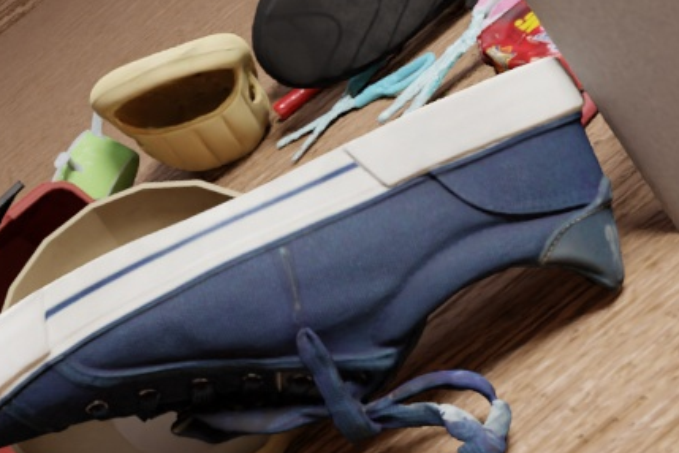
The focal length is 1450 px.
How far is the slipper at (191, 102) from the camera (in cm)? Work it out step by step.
Opposite edges: (94, 112), (254, 54)
Real size across the line of sight ≈ 12.0 cm
Apparent size = √((254 − 94)² + (112 − 54)²) = 170 px
Distance = focal length × real size ÷ apparent size = 1450 × 12.0 ÷ 170 = 102.4 cm
